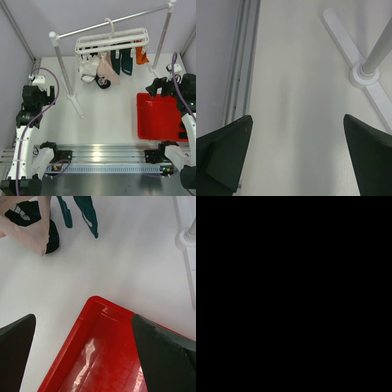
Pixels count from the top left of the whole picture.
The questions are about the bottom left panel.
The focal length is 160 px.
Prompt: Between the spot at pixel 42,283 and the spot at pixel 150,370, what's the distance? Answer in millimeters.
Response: 393 millimeters

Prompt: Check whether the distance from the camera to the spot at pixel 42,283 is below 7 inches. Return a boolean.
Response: false

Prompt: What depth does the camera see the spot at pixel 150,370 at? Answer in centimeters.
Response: 10.8 centimeters

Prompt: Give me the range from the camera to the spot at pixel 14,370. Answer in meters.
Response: 0.099 meters

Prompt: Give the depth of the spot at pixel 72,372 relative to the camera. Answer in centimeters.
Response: 36.2 centimeters

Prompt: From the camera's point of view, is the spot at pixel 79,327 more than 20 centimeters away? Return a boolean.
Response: true

